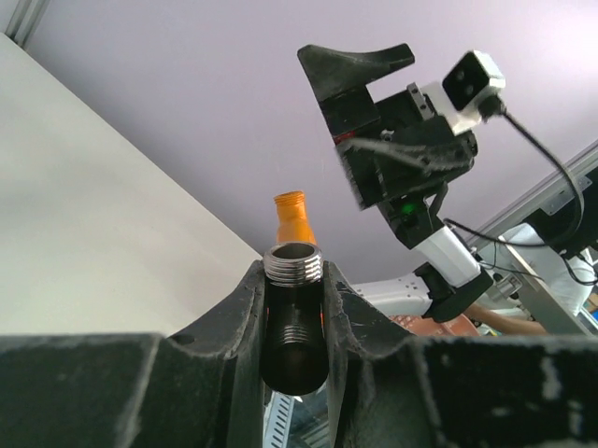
point-to-point distance the grey threaded pipe fitting located at column 291, row 260–the spot at pixel column 248, row 407	5.1 centimetres
nearer of the grey threaded pipe fitting located at column 291, row 260 and the spot at pixel column 207, row 22	the grey threaded pipe fitting located at column 291, row 260
farther object (the spot at pixel column 306, row 49 | the spot at pixel column 250, row 22)	the spot at pixel column 250, row 22
